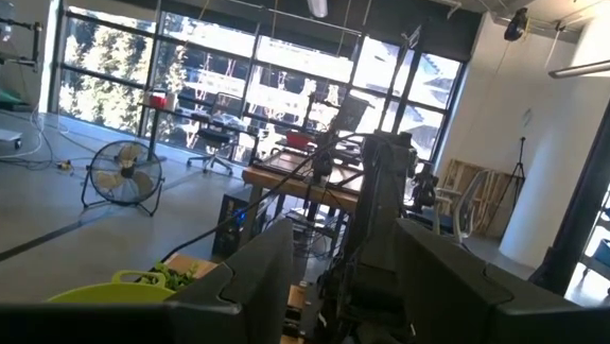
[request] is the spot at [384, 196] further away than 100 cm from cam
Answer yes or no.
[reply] No.
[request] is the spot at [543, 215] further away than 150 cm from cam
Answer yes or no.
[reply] Yes.
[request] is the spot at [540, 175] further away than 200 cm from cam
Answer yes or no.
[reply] Yes.
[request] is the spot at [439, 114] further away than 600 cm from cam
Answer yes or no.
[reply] No.
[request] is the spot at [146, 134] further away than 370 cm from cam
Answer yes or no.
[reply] Yes.
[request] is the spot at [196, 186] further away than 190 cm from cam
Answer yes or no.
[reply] Yes.
